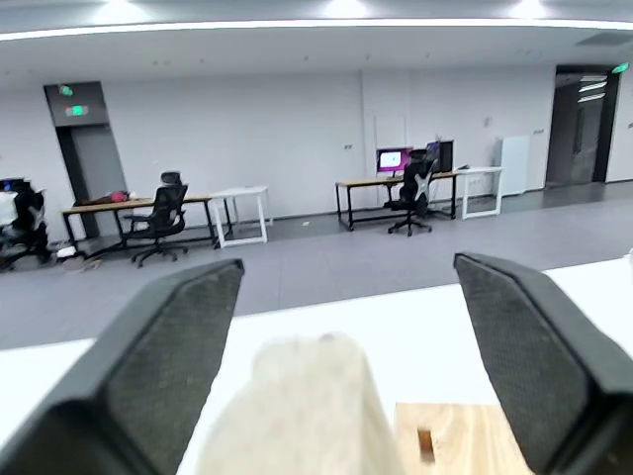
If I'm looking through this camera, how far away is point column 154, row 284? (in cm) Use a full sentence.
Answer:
The camera sees point column 154, row 284 at a depth of 6.9 centimetres.
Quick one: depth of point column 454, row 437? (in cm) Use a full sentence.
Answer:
The estimated depth of point column 454, row 437 from the camera is 25.6 centimetres.
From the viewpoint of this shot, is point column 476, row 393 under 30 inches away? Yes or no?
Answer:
Yes
